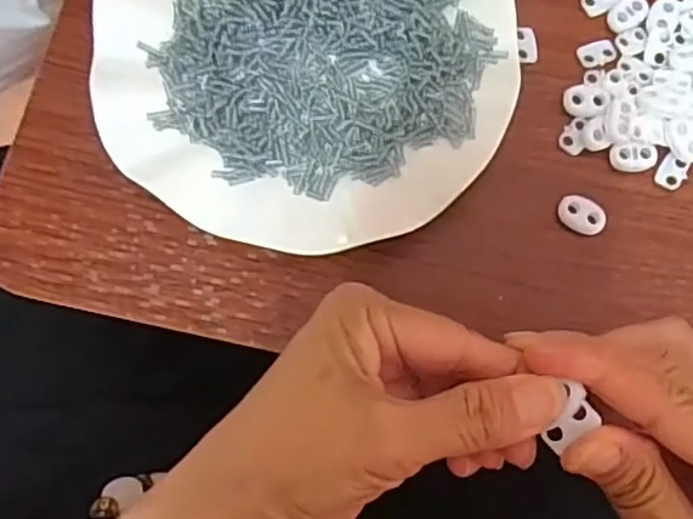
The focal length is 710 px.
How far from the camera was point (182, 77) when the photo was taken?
33.5 centimetres

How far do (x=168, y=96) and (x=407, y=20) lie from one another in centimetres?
11.5

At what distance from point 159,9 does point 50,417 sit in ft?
0.803

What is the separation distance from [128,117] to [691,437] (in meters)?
0.259

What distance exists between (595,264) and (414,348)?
0.438ft

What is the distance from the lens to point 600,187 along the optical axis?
1.083 feet

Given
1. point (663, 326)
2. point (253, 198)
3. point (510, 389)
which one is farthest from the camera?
point (253, 198)

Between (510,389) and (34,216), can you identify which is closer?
(510,389)

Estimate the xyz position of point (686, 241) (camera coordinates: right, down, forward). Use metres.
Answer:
(0.163, -0.008, 0.324)

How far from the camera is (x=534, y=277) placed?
1.063 ft

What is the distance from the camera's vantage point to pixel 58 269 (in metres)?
0.336

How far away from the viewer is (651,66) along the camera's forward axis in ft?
1.118

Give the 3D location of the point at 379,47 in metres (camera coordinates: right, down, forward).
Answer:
(0.018, -0.099, 0.337)

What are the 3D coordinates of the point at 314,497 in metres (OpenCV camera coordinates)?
(-0.008, 0.067, 0.199)

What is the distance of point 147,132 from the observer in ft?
1.067

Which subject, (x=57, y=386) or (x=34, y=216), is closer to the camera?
(x=34, y=216)

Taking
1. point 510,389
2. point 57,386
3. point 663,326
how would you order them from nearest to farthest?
1. point 510,389
2. point 663,326
3. point 57,386

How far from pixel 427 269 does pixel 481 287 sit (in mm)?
26

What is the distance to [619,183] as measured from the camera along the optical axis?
330 mm

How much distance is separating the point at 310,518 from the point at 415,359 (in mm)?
60

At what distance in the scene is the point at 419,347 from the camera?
9.12 inches

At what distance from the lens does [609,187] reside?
32.9 centimetres
